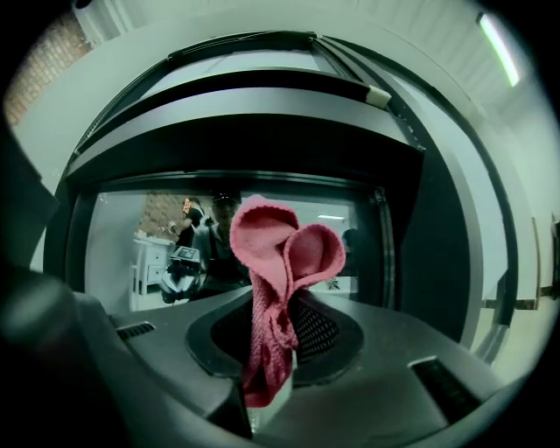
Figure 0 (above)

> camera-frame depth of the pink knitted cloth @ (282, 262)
9.3 centimetres
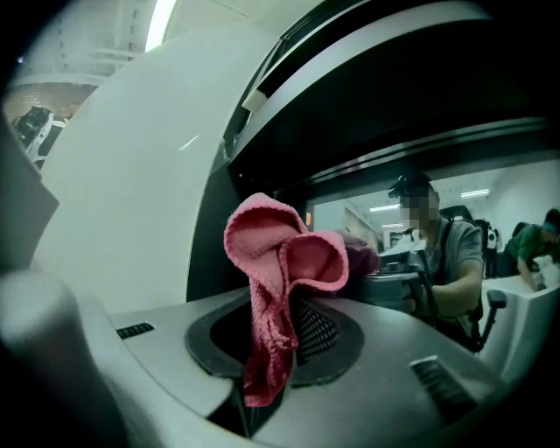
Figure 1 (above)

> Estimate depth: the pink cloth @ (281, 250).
9.2 centimetres
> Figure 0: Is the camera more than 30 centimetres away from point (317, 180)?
No
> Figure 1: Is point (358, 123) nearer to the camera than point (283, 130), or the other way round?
Point (358, 123)
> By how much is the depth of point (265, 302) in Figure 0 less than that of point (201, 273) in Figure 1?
4.3 centimetres
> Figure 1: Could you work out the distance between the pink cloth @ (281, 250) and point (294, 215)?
2.7 centimetres
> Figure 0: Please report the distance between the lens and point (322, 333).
6.5 centimetres
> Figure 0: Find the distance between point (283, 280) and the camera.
8.6 centimetres
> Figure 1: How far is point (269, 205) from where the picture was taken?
9.3 centimetres
